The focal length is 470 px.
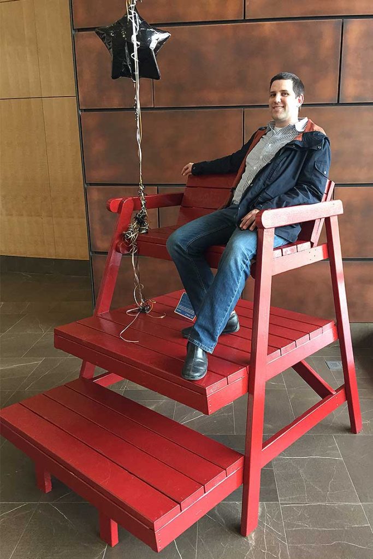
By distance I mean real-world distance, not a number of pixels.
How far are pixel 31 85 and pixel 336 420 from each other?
4135 mm

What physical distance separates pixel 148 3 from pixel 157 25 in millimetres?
134

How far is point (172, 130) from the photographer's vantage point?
3135 mm

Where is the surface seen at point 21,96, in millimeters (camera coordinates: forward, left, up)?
(4680, 1648, 1819)

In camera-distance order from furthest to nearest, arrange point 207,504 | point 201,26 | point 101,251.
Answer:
point 101,251 > point 201,26 > point 207,504

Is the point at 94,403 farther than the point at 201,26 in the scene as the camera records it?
No

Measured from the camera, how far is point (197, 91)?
119 inches

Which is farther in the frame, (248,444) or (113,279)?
(113,279)

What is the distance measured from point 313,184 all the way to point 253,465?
1.13m

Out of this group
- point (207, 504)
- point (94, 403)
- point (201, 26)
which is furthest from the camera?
point (201, 26)

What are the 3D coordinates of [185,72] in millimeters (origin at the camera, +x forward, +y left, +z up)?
(3014, 7, 1329)

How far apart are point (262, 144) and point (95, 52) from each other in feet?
4.92

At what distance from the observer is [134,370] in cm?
179

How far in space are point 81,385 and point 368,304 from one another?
2.05 metres

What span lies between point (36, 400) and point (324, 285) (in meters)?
2.05

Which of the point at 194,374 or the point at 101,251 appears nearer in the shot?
the point at 194,374

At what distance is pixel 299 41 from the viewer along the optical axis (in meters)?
2.86

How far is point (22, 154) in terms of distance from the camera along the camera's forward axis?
486 centimetres

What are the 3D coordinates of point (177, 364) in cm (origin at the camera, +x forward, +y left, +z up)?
(175, 3, -32)

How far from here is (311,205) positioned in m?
1.86

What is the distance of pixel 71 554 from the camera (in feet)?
5.24

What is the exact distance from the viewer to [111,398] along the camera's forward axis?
2057 millimetres

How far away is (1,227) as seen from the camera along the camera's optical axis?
16.9 ft
